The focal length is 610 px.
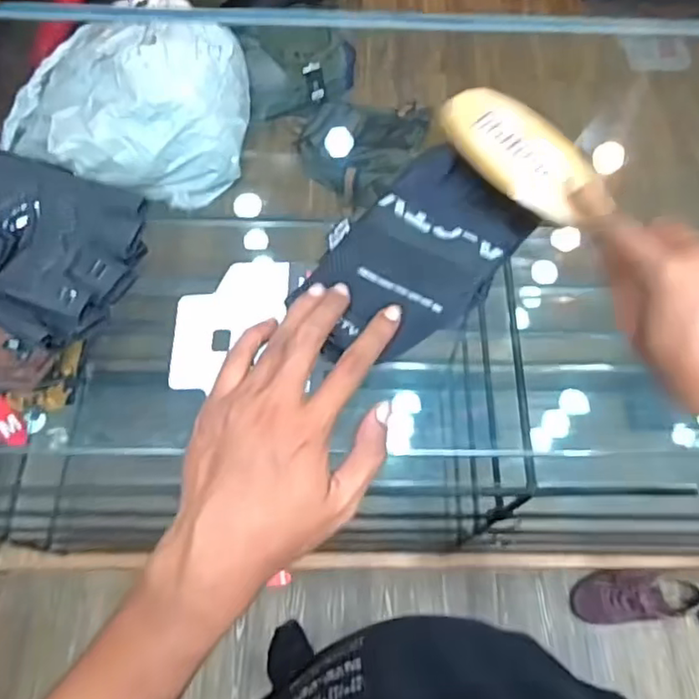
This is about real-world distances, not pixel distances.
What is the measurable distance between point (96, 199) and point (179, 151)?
131.3 cm

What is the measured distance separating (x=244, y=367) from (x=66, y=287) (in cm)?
12.7

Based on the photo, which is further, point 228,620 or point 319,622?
point 319,622

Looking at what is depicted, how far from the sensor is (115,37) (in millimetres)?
1505

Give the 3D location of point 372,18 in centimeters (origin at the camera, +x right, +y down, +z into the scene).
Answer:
(2.2, -31.1, 52.6)

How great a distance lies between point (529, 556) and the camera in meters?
1.436

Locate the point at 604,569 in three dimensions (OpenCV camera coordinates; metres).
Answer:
(0.557, 0.456, 1.387)

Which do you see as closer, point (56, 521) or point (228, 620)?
point (228, 620)

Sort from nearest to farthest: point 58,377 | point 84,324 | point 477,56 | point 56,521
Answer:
point 84,324 < point 58,377 < point 56,521 < point 477,56

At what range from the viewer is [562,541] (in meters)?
1.414

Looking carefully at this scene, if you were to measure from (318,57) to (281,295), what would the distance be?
63.31 inches

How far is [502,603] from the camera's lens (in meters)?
1.432

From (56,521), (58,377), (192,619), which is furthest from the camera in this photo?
(56,521)

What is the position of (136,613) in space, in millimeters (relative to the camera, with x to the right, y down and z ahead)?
(-111, 133, 354)

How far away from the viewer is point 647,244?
32.4 cm

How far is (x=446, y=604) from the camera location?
1.420 m

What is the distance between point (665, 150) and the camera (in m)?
1.919

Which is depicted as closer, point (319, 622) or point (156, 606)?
point (156, 606)

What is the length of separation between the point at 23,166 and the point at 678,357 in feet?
1.422

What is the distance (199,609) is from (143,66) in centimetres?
154.9

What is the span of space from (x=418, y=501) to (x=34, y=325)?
3.637ft

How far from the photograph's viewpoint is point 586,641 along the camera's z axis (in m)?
1.396

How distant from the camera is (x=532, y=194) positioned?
1.270 feet
